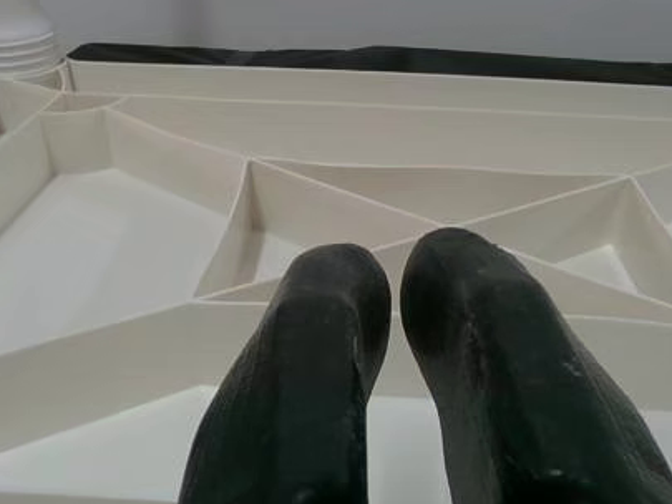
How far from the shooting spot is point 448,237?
0.096 meters

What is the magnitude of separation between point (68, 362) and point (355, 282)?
145 mm

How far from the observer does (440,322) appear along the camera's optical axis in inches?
3.46

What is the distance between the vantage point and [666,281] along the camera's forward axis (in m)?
0.256

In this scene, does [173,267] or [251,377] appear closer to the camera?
[251,377]

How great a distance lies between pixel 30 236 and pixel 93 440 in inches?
5.42

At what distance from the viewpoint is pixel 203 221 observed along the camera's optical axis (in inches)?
12.50

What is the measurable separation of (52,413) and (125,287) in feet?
0.247

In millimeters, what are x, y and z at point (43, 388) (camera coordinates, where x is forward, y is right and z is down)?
(204, -87, 41)

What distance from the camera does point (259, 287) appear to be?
222 mm

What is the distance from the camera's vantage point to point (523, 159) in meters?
0.365

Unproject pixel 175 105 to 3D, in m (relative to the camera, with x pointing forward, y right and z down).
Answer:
(0.368, -0.088, -0.081)

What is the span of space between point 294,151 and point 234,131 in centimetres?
3.4

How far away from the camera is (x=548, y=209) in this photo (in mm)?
289

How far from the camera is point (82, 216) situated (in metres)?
0.324

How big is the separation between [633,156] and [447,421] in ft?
1.075

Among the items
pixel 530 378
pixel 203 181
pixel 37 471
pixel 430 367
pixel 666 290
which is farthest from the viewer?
pixel 203 181

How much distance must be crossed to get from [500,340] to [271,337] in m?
0.024

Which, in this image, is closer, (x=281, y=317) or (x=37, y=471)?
(x=281, y=317)

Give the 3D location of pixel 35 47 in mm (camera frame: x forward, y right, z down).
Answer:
(383, -173, -119)

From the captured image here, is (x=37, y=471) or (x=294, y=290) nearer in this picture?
(x=294, y=290)

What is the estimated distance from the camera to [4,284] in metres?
0.274

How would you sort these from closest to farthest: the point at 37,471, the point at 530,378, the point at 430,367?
the point at 530,378 < the point at 430,367 < the point at 37,471
